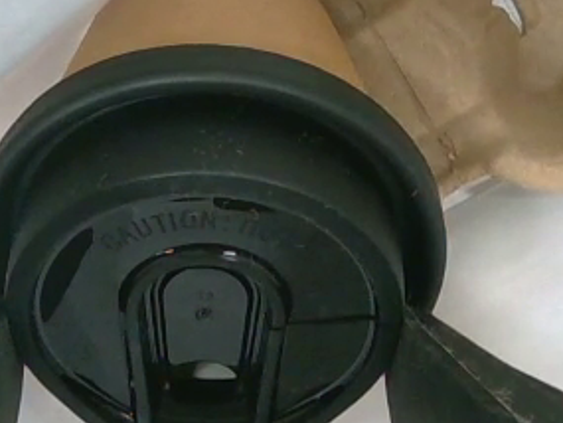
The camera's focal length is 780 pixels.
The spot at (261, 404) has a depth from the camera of 5.8 in.
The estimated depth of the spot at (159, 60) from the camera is 4.9 in.
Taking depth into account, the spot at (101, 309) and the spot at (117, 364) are 0.5 in apart.
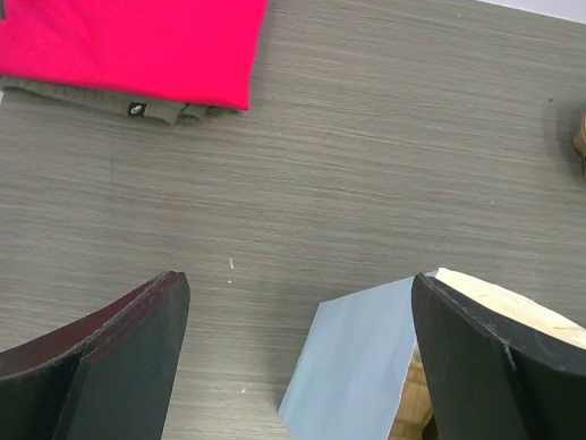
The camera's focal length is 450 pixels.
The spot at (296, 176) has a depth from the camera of 18.4 in.
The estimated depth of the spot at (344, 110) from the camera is 19.4 in.
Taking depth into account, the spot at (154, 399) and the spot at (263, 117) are 15.5 in apart.
